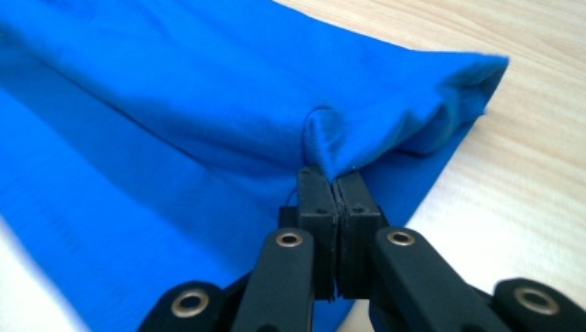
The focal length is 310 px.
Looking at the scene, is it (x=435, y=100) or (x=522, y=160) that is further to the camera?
(x=522, y=160)

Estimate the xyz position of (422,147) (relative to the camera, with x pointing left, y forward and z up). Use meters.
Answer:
(-0.068, 0.162, 0.010)

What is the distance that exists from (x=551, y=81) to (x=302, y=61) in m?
0.161

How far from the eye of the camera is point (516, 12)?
24.0cm

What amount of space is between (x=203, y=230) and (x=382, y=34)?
0.614 ft

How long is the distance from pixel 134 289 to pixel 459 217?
147 millimetres

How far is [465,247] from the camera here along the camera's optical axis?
141mm

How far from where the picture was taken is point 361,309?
0.111 m

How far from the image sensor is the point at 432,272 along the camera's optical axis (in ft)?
0.189

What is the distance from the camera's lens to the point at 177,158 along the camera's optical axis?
0.566 ft

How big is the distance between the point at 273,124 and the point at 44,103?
6.85 inches

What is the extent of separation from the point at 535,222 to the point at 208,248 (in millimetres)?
153

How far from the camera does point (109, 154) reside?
0.579 feet

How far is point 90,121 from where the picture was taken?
0.191 meters

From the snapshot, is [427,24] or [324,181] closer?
[324,181]

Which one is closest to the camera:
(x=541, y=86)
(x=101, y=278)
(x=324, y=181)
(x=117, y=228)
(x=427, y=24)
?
(x=324, y=181)

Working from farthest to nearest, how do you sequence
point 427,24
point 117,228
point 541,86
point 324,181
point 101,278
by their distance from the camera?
point 427,24 > point 541,86 > point 117,228 > point 101,278 > point 324,181

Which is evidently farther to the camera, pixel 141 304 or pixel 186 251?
pixel 186 251

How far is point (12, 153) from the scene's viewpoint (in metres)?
0.178

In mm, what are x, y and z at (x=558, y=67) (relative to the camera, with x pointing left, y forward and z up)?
(-177, 204, 66)

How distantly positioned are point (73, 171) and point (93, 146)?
0.018 metres

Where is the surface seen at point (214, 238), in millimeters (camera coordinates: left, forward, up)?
(35, 138, -32)

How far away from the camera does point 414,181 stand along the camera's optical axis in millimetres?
158
